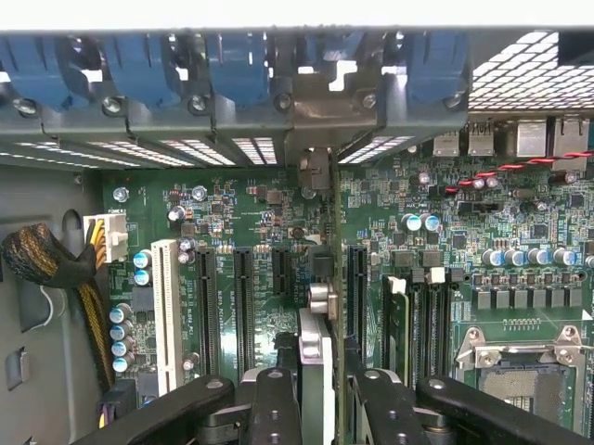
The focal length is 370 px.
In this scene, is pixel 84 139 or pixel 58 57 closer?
pixel 58 57

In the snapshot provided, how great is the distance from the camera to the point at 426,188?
199mm

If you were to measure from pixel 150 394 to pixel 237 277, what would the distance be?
0.081 metres

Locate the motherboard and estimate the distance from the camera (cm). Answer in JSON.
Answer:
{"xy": [242, 223], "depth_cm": 19.8}

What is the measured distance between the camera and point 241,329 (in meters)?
0.201

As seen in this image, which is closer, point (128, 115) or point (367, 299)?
point (128, 115)

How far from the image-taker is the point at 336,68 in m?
0.086

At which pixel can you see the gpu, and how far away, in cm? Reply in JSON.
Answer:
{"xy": [318, 362], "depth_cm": 12.3}

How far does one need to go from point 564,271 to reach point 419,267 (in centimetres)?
8.5

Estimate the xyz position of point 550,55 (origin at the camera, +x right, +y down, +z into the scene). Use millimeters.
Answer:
(68, -46, 97)

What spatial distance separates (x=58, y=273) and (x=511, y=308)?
0.222 metres

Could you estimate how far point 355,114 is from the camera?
0.295 ft

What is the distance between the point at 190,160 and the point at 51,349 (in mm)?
105

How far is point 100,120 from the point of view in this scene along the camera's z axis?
8.7cm

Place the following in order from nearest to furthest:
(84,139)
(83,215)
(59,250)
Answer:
(84,139) < (59,250) < (83,215)

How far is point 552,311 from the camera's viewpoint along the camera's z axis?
8.11 inches

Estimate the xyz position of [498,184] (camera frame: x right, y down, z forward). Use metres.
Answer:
(0.112, -0.023, 0.200)

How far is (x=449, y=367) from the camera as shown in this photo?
0.207m

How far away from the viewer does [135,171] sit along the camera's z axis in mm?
194
